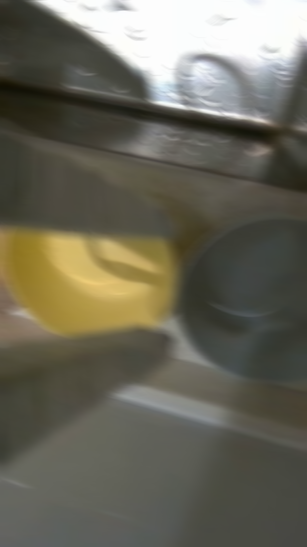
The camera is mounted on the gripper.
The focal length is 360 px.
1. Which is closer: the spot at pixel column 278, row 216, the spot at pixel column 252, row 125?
spot at pixel column 278, row 216
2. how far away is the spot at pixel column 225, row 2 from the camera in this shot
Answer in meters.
0.370
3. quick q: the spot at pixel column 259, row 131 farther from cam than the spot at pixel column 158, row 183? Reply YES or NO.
YES
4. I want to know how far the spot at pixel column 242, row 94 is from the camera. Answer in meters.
0.407
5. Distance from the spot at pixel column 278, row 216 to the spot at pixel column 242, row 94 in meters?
0.217
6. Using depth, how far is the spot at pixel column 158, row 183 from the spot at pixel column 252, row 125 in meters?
0.215
